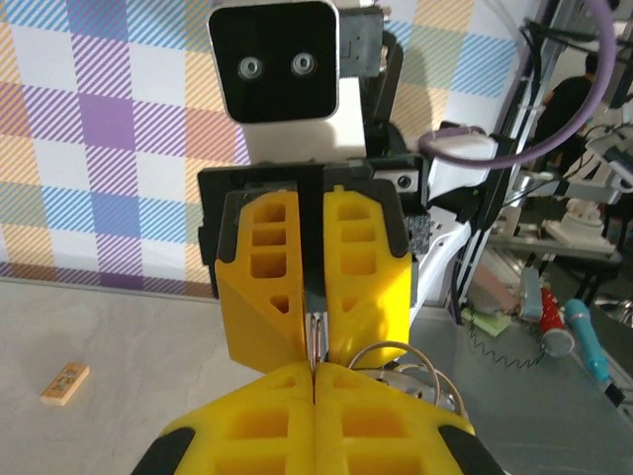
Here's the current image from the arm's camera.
closest between point (504, 41) and point (296, 221)	point (296, 221)
range to point (617, 296)	275.1 cm
point (585, 256) camera distance	120.6 cm
point (125, 26) depth value	59.7 cm
viewer distance to point (550, 374)	69.2 cm
measured depth of point (196, 162)	70.1 cm
point (125, 26) / point (504, 41) distance	60.4 cm
